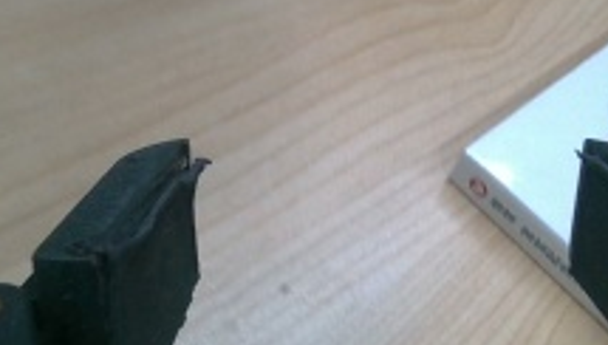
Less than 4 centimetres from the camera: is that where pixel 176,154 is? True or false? false
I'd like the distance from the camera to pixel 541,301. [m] Maybe 0.173 metres.
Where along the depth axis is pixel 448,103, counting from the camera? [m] About 0.210 metres from the camera.
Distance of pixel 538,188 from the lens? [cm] About 17.5 centimetres.
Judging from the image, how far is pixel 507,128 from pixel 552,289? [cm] About 4.9 centimetres apart.
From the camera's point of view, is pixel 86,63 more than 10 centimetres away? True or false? true
